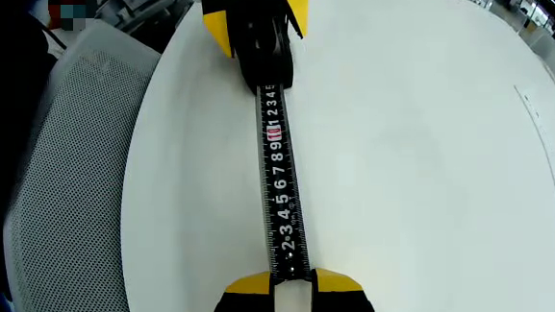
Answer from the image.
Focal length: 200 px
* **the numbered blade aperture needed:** 23 millimeters
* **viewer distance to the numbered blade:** 114 millimeters
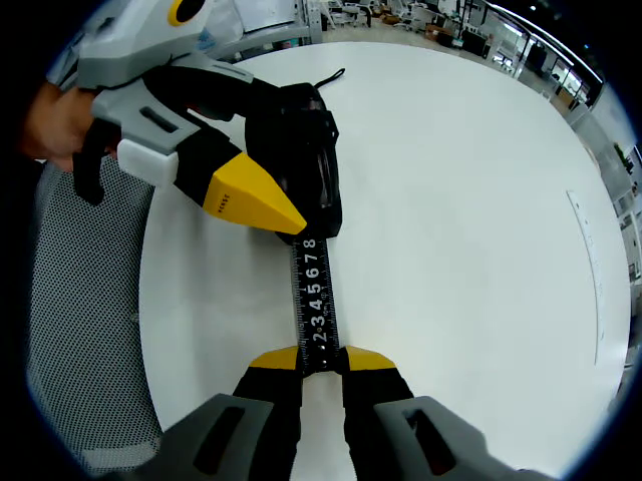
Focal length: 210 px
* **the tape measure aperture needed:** 23 millimeters
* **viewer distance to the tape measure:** 121 millimeters
